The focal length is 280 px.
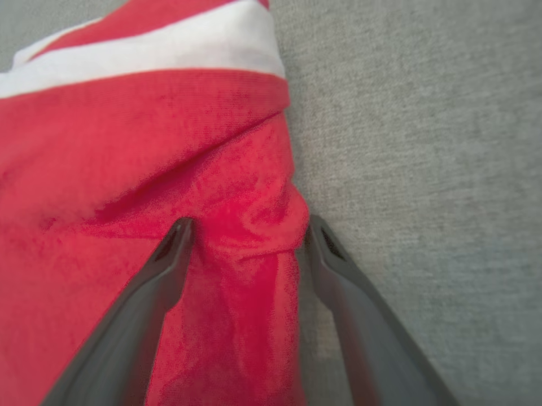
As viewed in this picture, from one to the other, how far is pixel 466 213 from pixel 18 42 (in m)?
0.317

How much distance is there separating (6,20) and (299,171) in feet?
1.096

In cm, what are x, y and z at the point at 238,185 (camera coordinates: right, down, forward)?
(-1.2, -0.6, 9.7)

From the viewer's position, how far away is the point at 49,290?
0.108m

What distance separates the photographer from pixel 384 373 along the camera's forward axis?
0.061 meters

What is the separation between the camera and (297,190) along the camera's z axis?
0.100m

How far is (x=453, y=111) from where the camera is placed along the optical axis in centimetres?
9.4

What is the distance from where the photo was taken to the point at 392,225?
0.094m

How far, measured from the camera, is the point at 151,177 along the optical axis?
0.093m

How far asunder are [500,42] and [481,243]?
6.5 centimetres

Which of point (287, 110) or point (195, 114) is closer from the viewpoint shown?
point (195, 114)

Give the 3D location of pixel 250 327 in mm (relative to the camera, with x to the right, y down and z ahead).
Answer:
(-7, 42, 94)

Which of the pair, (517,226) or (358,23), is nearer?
(517,226)

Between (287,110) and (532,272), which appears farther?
(287,110)

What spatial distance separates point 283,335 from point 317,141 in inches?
2.66

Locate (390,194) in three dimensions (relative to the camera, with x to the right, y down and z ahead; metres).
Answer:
(0.038, -0.003, 0.095)

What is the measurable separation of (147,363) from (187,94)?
0.257ft

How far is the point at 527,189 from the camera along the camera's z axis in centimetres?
8.6

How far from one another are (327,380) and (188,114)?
9.8 cm

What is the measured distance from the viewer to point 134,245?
0.344 ft

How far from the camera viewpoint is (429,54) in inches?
3.91
